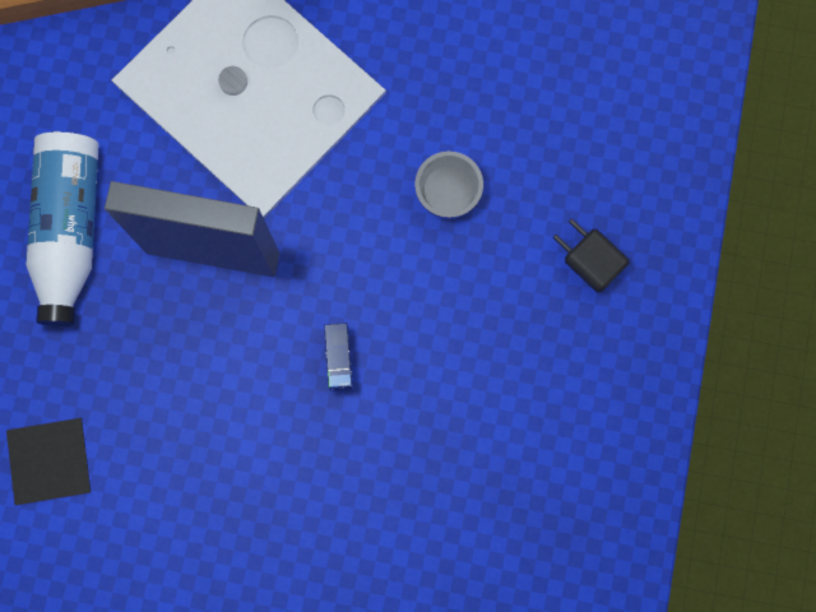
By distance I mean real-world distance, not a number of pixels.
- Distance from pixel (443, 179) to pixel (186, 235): 0.233 metres
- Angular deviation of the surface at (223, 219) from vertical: 90°
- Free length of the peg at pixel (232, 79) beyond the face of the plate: 0.007 metres
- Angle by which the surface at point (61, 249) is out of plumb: 71°
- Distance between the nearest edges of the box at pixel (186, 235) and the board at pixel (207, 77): 0.025 metres
